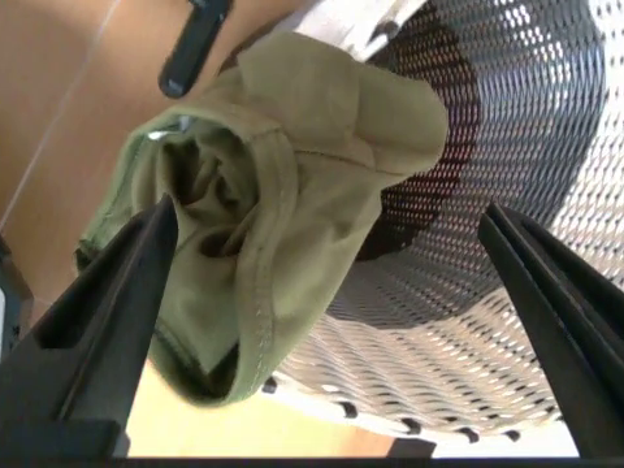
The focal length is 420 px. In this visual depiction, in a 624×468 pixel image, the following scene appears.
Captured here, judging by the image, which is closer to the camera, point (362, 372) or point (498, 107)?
point (362, 372)

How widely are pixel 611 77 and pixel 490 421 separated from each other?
0.390m

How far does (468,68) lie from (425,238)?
22.8 centimetres

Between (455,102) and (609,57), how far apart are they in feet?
0.568

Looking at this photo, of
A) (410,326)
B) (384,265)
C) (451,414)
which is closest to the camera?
(451,414)

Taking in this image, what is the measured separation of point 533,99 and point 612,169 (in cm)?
12.7

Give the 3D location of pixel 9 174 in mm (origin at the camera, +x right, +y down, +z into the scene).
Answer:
(-347, -68, 468)

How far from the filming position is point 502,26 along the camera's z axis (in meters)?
0.505

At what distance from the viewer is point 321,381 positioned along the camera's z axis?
0.797 feet

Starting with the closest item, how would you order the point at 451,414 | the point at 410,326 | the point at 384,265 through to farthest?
1. the point at 451,414
2. the point at 410,326
3. the point at 384,265

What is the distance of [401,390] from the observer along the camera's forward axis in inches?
11.08

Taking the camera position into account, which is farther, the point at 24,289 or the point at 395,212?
the point at 395,212

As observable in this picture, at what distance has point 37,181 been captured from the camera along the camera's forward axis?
1.577 feet

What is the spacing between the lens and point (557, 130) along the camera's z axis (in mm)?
485

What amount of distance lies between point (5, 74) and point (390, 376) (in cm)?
50.4

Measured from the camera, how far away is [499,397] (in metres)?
0.306

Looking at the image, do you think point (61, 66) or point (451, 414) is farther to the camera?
point (61, 66)

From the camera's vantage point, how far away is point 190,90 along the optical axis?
1.720 feet

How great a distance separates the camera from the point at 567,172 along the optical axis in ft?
1.533

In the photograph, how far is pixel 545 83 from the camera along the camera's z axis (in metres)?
0.494

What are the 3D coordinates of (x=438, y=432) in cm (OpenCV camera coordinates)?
(7.4, 11.5, 24.4)

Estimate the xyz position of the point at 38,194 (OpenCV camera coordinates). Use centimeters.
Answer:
(-32.3, -4.7, 48.4)

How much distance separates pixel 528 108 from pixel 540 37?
0.261 ft
